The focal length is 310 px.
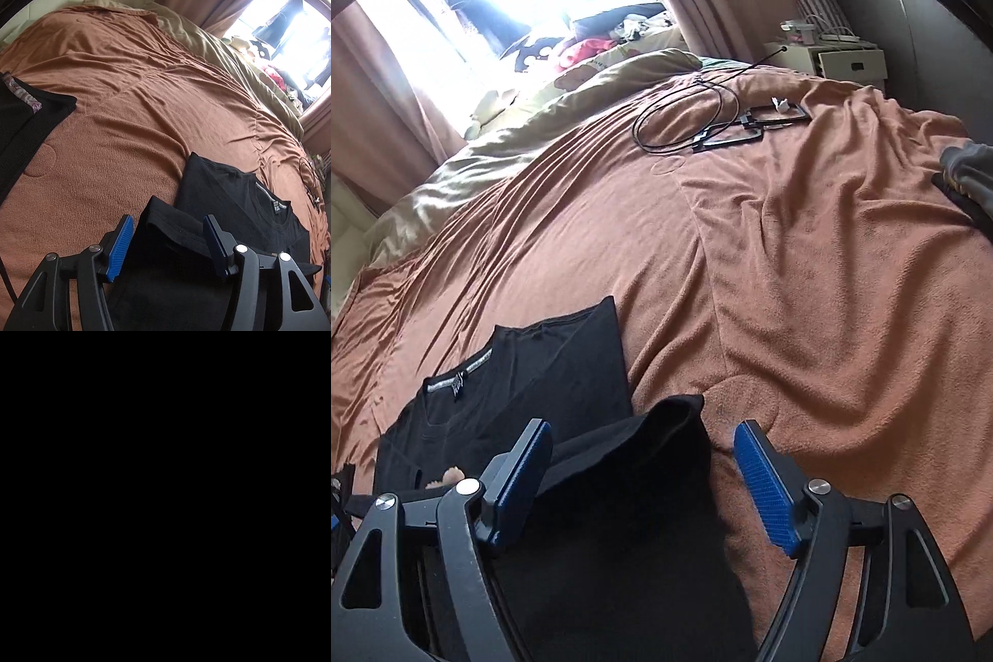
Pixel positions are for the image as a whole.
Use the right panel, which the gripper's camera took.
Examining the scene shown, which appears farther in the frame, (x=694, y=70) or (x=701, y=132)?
(x=694, y=70)

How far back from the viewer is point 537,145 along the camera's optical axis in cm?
90.4

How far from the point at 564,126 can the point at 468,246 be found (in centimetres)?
56.2

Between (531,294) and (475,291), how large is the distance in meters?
0.165

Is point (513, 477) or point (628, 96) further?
point (628, 96)

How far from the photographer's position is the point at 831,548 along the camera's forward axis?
0.053m

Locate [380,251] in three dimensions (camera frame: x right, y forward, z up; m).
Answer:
(-1.148, 0.944, 0.351)

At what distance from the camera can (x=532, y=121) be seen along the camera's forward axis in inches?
33.31

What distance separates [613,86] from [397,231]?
0.964 meters

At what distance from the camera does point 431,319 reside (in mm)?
534

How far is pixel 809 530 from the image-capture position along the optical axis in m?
0.062

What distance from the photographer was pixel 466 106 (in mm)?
1110

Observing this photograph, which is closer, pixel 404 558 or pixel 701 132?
pixel 404 558

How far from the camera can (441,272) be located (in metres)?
0.614

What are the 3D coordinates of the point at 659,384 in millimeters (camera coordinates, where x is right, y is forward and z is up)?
(-2, 254, -41)

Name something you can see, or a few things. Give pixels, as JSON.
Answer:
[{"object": "white nightstand", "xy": [845, 60]}, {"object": "blanket", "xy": [825, 280]}]

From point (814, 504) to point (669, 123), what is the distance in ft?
1.958

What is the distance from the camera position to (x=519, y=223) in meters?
0.524
